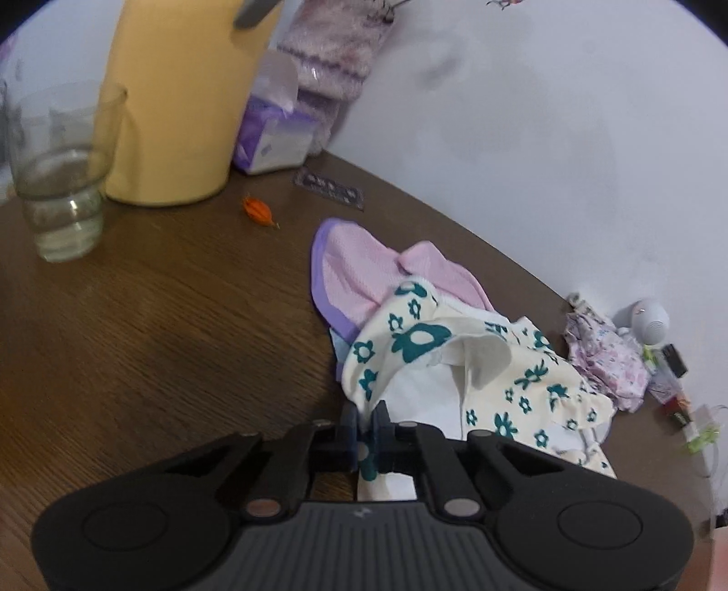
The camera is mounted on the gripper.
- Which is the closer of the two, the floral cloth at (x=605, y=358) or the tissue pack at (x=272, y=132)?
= tissue pack
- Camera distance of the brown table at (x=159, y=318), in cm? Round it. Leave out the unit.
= 18
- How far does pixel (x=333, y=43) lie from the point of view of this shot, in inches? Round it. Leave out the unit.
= 11
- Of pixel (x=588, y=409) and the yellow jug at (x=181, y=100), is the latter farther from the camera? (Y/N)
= N
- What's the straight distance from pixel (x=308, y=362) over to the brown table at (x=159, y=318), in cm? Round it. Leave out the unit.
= 10
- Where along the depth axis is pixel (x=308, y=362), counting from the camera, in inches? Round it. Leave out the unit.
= 8
